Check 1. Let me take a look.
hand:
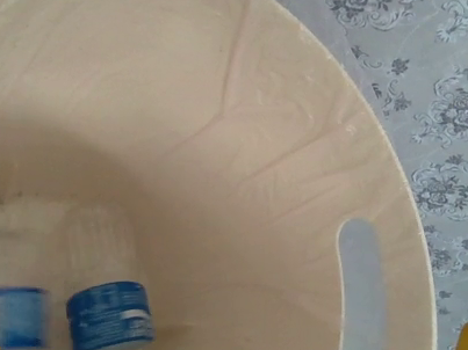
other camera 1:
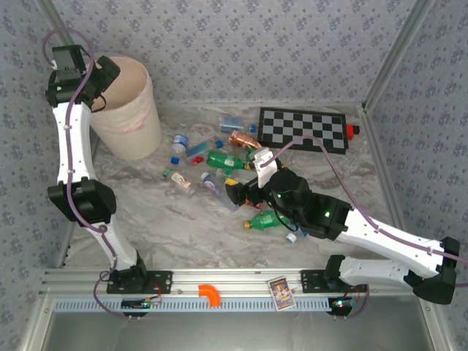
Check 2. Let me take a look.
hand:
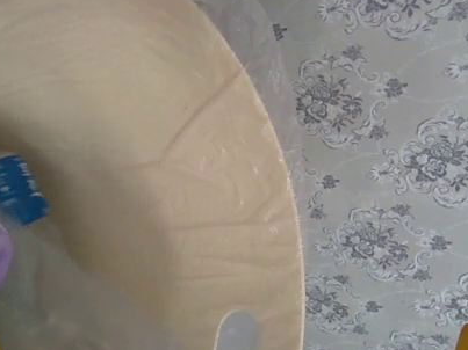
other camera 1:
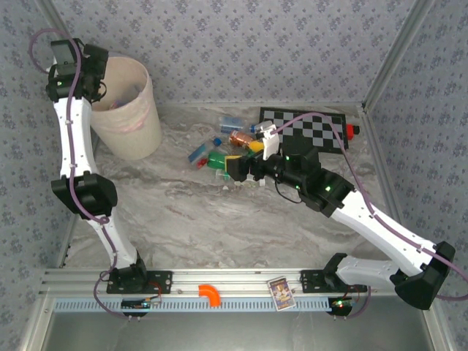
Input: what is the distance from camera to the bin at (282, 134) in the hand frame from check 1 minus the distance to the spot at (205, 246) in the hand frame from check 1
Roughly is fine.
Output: Looks like -3 inches.
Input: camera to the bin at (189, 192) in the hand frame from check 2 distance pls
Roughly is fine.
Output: Close to 11 inches.
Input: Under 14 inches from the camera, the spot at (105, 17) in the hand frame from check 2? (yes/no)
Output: yes
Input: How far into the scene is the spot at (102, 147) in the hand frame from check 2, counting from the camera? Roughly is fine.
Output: It's roughly 12 inches from the lens.
